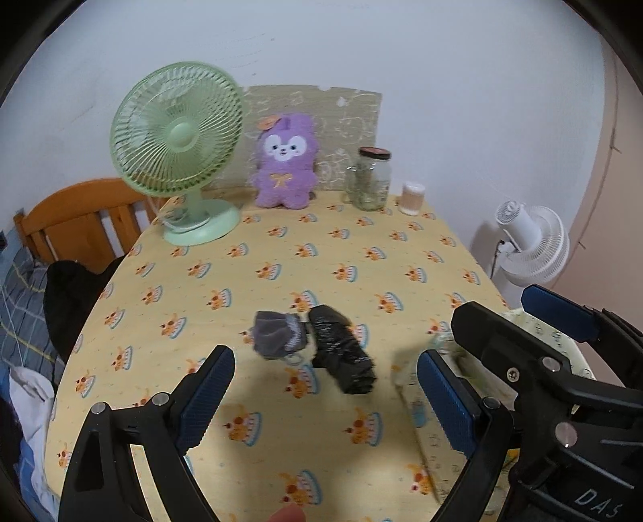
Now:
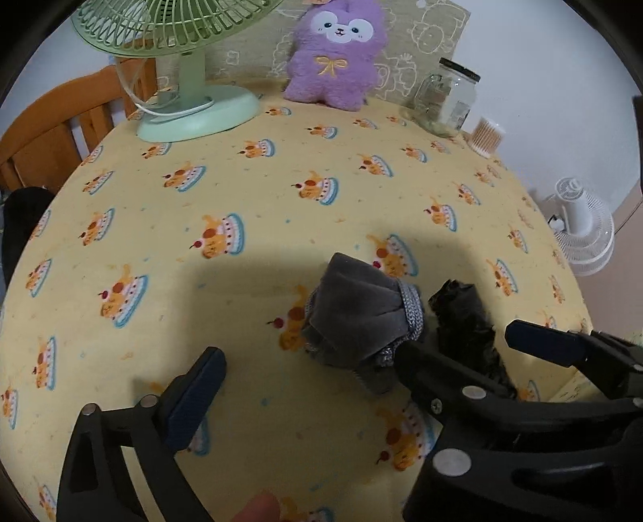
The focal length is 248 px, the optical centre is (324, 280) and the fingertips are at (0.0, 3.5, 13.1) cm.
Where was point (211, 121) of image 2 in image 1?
[210, 231]
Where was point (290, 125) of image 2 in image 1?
[257, 231]
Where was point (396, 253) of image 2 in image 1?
[306, 299]
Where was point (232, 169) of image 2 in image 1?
[224, 264]
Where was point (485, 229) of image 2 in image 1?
[382, 274]
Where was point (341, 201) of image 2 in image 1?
[280, 277]
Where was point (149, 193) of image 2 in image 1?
[181, 278]
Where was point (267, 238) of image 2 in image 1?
[241, 299]
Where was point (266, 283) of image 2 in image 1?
[240, 318]
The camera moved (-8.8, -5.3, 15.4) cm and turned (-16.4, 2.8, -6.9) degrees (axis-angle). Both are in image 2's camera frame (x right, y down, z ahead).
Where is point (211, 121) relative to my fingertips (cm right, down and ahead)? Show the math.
Same point in image 1: (210, 231)
Lens distortion: too large to triangulate
Estimated depth: about 21.3 cm
Right of the camera: about -12.7 cm
Down from the camera: about -17.8 cm
Offset = (right, down, depth) - fingertips = (-12.7, -17.8, 21.3) - (0.0, 3.5, 13.1) = (-12.7, -21.3, 8.2) cm
Would closing now pinch that exact spot? no
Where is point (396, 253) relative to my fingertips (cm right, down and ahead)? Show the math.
Same point in image 1: (306, 299)
Lens distortion: small
Without the rotation = (306, 299) rotated by (16.4, -2.8, 6.9) degrees = (295, 224)
Disparity in x = 295 - 396 = -101 px
Pixels from centre = 295 - 324 = -29 px
Depth = (focal length * move right - pixels from centre * move ahead) / disparity = (248 * (-8.8) - (-29) * 15.4) / (-101) = (-2182.4 - (-446.6)) / (-101) = -1735.8 / (-101) = 17.2 cm
Right of the camera: about 5.2 cm
Down from the camera: about -1.9 cm
Offset = (right, down, depth) - fingertips = (5.2, -1.9, 17.2) - (0.0, 3.5, 13.1) = (5.2, -5.4, 4.1) cm
Would closing now pinch that exact spot? no
